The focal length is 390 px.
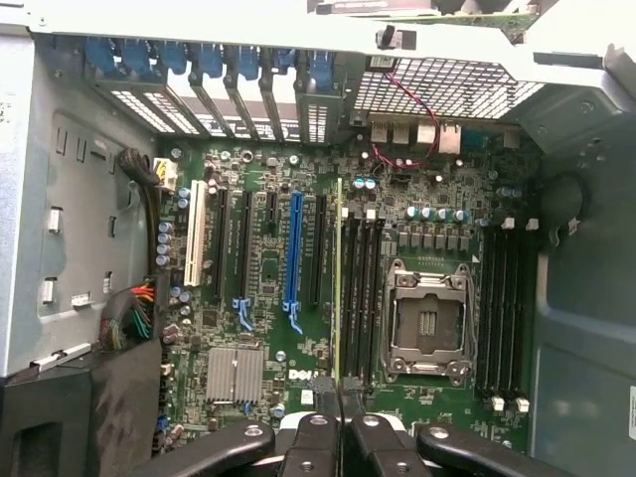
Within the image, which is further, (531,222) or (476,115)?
(531,222)

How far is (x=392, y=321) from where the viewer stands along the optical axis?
0.33m

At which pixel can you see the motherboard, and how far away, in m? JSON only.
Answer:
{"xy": [269, 267], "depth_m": 0.330}

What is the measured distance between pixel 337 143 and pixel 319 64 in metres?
0.12

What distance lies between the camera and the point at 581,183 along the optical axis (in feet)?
0.92

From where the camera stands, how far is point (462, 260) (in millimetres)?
331

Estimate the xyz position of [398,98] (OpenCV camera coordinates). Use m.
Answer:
(0.057, -0.101, 0.273)

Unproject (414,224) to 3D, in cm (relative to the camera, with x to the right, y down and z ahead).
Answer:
(8.3, -1.6, 33.1)

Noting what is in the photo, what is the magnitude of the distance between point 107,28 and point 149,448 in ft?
0.92

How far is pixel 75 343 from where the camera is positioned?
0.23 m

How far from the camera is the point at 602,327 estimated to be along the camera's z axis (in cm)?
25.6

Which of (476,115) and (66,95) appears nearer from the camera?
(66,95)

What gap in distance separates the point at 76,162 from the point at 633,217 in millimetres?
334

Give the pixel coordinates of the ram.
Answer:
(340,267)

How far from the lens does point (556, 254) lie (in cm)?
31.2

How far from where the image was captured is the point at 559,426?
0.954 ft

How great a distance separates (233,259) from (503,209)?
0.23m

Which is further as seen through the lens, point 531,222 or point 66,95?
point 531,222

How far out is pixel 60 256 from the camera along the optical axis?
0.709ft
